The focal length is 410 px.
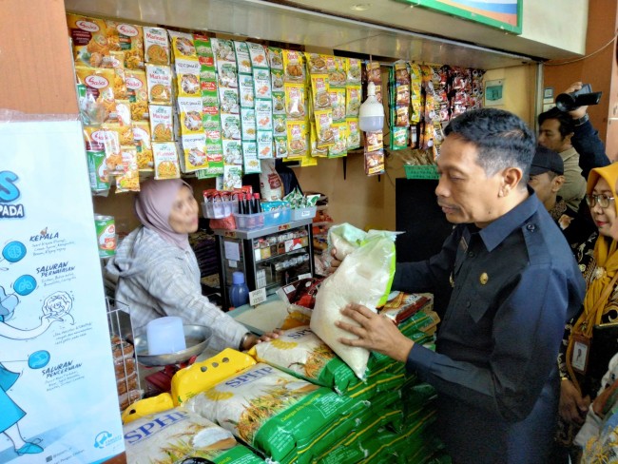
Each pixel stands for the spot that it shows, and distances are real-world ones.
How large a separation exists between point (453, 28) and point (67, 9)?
5.67 feet

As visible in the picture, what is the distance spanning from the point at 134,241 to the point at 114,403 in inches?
58.7

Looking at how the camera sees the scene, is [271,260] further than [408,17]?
Yes

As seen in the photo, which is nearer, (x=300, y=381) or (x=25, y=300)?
(x=25, y=300)

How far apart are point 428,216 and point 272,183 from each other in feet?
3.96

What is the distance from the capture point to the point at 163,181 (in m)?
2.06

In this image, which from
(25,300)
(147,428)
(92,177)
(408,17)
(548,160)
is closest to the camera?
(25,300)

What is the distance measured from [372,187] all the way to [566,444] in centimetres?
271

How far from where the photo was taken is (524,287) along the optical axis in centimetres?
114

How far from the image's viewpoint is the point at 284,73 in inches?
80.4

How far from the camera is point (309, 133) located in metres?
2.24

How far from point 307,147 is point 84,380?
176 cm

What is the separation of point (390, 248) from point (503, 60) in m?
2.56

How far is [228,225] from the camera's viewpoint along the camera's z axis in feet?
7.49

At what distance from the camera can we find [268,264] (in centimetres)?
244

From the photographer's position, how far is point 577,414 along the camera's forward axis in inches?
71.2

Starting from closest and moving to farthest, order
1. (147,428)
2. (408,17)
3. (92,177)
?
(147,428) → (92,177) → (408,17)

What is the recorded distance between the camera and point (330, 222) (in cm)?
328

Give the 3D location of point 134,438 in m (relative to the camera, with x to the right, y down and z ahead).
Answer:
(-0.44, 0.52, 1.04)

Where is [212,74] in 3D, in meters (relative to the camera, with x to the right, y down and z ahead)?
(-0.41, -0.66, 1.74)

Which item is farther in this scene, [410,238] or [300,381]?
[410,238]

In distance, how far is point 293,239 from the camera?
249cm

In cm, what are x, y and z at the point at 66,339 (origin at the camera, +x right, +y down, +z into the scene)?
(-38, 17, 64)
